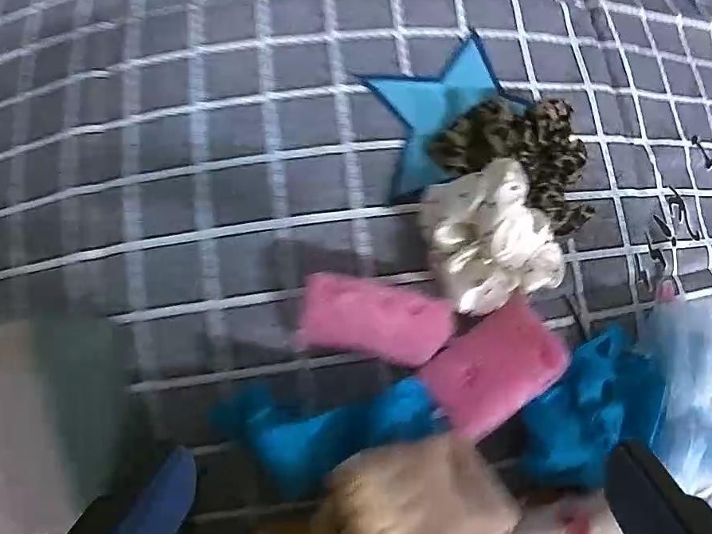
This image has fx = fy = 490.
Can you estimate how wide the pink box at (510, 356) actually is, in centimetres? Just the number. 4.5
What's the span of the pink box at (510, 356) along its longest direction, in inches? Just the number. 2.6
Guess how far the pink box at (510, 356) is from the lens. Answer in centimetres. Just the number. 23.6
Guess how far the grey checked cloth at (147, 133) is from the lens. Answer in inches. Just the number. 9.4
